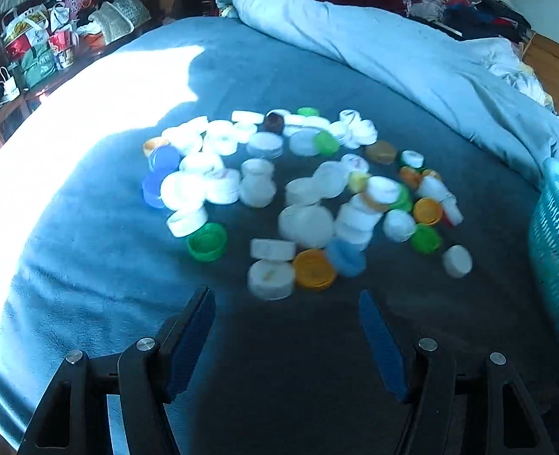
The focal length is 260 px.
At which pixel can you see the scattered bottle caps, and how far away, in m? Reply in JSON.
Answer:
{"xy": [297, 188], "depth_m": 0.213}

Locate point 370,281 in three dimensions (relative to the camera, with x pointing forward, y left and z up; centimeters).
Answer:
(18.4, -6.7, -4.0)

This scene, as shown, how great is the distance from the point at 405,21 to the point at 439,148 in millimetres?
957

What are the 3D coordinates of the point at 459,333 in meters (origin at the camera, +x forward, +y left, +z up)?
(0.165, -0.146, -0.087)

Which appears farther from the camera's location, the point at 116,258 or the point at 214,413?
the point at 116,258

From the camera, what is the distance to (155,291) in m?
0.156

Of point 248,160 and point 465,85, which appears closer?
point 248,160

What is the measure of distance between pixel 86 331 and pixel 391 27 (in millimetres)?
1211

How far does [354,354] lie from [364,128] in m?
0.260

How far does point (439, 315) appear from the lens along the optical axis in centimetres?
17.4

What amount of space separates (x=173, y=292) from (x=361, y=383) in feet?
0.437

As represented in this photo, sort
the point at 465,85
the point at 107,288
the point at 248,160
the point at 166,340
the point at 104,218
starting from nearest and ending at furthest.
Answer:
the point at 166,340
the point at 107,288
the point at 104,218
the point at 248,160
the point at 465,85

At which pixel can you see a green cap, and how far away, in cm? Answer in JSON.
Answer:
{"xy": [207, 241], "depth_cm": 17.9}

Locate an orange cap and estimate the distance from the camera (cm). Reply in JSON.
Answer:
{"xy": [314, 269], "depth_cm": 17.0}

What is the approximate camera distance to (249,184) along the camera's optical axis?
0.217 meters

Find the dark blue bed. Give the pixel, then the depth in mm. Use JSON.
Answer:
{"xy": [83, 261], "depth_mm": 160}

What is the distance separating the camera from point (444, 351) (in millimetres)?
65

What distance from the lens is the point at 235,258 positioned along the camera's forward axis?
0.591ft

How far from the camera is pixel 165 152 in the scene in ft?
0.719

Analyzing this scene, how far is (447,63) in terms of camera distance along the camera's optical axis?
640mm

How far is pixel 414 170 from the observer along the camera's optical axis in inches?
10.99
